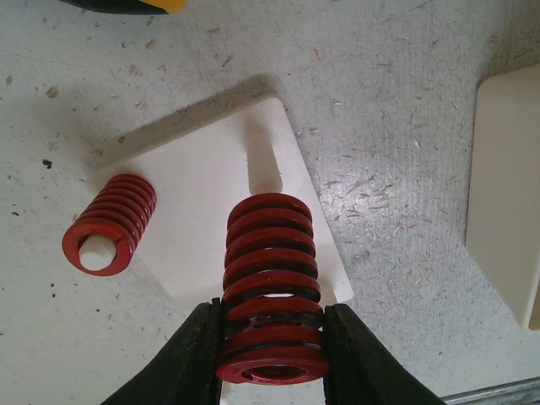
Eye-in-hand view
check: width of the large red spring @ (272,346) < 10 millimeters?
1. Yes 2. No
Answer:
2
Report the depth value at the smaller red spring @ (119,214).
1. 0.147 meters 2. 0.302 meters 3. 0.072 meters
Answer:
1
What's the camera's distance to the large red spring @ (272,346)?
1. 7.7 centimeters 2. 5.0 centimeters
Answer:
1
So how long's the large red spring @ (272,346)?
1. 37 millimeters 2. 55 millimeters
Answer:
2
